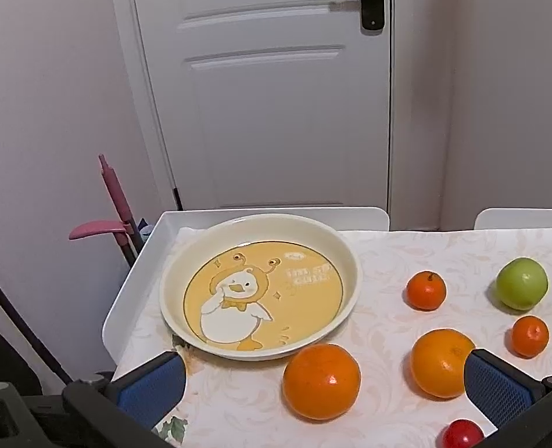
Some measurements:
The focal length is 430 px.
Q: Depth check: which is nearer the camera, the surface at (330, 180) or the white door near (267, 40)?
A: white door near (267, 40)
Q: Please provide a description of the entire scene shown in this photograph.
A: A round, cream-rimmed plate decorated with a white cartoon duck rests on a pale table, with several orange, red and green round fruit-like items nearby. Two dark gripper fingers with blue pads extend into the view from the lower corners. A pale door and plain walls are visible in the background.
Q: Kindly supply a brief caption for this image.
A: Cartoon duck plate and colourful fruit on a table
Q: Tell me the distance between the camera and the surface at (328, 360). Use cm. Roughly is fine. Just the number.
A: 31
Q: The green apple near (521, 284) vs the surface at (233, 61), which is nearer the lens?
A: green apple near (521, 284)
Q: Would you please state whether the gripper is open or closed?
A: The gripper is open, with its two fingers set well apart.
